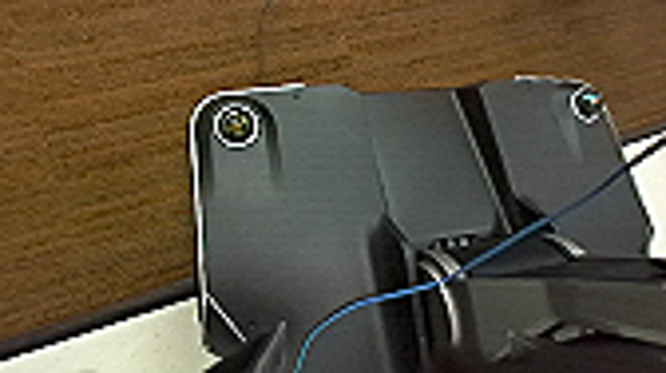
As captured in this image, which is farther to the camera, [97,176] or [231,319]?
[97,176]

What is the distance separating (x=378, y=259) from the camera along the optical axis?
1.423 feet

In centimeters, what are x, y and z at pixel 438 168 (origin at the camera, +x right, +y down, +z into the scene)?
(15.3, -2.6, 52.4)

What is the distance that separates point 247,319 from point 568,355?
296mm

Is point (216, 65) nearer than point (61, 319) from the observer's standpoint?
No

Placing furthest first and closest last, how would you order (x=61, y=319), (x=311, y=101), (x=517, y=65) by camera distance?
(x=517, y=65) → (x=61, y=319) → (x=311, y=101)

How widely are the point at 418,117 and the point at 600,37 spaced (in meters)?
0.810

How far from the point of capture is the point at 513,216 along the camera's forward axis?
0.511 meters

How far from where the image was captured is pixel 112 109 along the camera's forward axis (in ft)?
2.249

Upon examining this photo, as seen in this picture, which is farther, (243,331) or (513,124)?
(513,124)

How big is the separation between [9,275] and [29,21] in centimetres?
44.9

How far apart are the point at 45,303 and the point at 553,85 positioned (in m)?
0.887

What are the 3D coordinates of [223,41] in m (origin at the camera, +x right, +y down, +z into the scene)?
(-0.225, -0.300, 0.743)

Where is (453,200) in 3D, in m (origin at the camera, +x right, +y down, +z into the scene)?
(0.173, 0.020, 0.515)

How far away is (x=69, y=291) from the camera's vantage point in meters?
0.619

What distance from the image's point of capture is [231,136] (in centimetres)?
44.0

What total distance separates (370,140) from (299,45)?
389mm

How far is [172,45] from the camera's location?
712mm

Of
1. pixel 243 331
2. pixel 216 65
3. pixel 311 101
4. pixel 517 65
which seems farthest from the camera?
pixel 517 65

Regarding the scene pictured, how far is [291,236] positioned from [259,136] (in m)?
0.130

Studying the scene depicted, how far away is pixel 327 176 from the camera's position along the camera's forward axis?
0.457m

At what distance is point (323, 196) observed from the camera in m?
0.448

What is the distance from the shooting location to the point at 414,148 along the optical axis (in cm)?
52.1
